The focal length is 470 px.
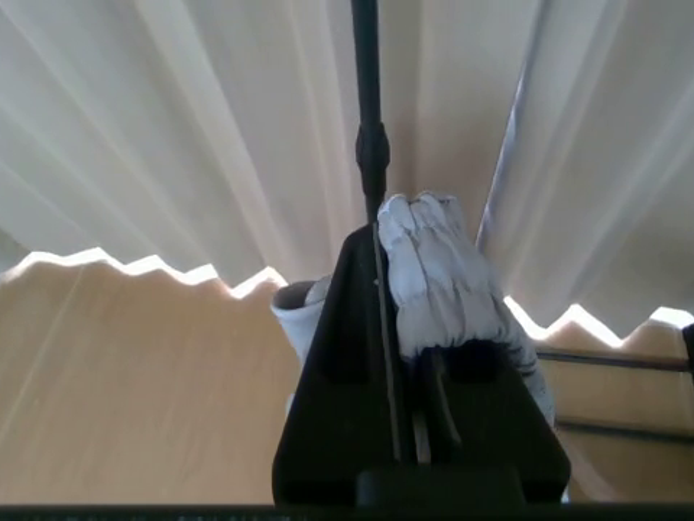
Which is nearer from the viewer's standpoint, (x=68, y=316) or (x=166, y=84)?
(x=166, y=84)

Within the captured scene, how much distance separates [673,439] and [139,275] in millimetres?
1463

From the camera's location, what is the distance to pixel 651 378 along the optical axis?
44.27 inches

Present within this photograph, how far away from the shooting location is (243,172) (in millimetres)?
879

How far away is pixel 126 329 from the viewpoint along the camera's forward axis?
1.357 meters

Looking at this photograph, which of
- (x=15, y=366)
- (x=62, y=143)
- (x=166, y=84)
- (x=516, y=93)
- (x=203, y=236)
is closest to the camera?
(x=516, y=93)

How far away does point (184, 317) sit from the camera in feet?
4.434

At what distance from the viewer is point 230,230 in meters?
1.136

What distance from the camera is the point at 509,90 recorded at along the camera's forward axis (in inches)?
23.09

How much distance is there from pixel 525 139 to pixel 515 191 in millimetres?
133

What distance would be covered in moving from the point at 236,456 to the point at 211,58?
0.916 meters

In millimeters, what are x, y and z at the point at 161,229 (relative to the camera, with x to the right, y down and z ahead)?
(-449, -76, 1151)

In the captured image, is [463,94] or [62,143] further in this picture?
[62,143]

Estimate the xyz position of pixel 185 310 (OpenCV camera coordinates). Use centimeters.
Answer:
(-46.1, 14.2, 136.3)

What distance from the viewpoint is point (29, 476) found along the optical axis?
119.2cm

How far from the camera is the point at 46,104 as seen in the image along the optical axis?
822mm

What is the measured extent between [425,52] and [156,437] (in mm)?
1092

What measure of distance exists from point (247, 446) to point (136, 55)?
2.917 feet

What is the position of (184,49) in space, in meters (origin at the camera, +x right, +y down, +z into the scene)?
(-0.222, -0.288, 0.649)

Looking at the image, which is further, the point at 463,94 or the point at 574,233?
the point at 574,233

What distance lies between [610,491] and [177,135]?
1158mm

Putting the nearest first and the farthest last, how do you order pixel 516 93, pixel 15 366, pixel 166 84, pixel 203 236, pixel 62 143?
pixel 516 93, pixel 166 84, pixel 62 143, pixel 203 236, pixel 15 366

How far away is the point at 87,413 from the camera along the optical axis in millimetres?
1255
